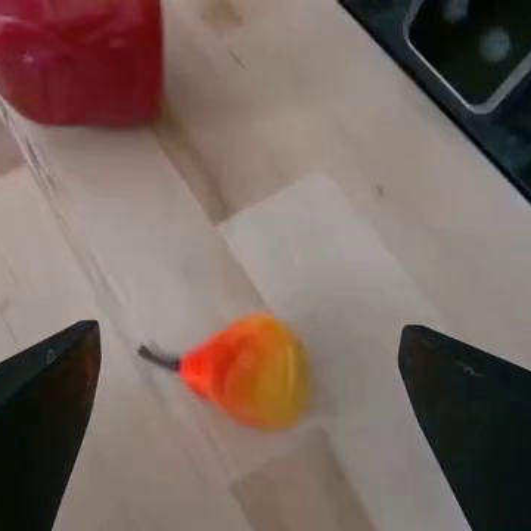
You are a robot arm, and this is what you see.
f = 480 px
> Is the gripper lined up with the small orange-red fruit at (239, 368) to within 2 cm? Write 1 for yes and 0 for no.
1
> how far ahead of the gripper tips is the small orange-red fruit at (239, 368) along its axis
9 mm
